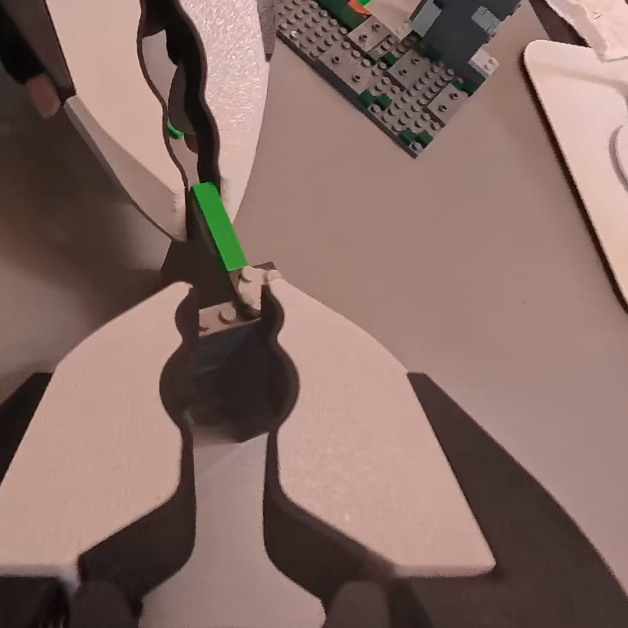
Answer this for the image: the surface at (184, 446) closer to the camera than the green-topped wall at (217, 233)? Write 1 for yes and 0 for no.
1

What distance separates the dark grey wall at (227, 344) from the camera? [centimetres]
~16.0 centimetres

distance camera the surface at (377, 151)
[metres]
~0.300 metres

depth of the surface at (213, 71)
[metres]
~0.154 metres

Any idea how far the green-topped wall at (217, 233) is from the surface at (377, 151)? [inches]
~6.7 inches

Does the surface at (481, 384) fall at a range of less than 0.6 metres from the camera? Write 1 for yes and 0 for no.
1

